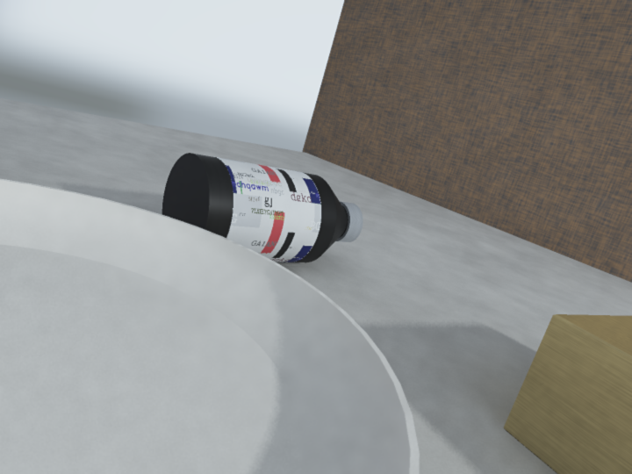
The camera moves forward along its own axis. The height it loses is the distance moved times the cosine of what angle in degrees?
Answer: About 76 deg.
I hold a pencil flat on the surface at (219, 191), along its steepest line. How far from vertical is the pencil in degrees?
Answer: About 34 deg.
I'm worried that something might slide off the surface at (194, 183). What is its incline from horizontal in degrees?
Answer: About 90 deg.
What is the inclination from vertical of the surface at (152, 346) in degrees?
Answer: About 90 deg.
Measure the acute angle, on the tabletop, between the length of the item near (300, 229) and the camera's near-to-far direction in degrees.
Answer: About 49 deg.
